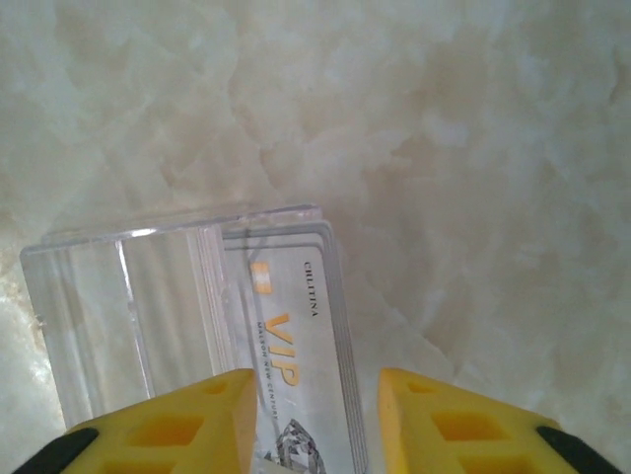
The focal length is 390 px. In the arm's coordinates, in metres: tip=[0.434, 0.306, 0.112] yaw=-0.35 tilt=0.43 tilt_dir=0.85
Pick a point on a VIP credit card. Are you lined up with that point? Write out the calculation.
VIP credit card: at (296, 335)
Spot straight below the gripper: (299, 342)
Offset right in the image ≈ -0.001 m
Offset up in the image ≈ 0.002 m
Image right, in the arm's axes = (cos(yaw), sin(yaw)) = (cos(-0.35), sin(-0.35)) = (0.939, -0.343)
Image up, in the arm's axes = (-sin(yaw), cos(yaw)) = (0.343, 0.939)
Move = offset right × image right + offset up × image up = -0.001 × (0.939, -0.343) + 0.002 × (0.343, 0.939) = (0.000, 0.002) m
Goal = tip + move = (0.434, 0.306) + (0.000, 0.002) = (0.434, 0.308) m
Distance to move = √(0.000² + 0.002²) = 0.002 m
Lined up (within 0.02 m)? 0.002 < 0.02, so yes
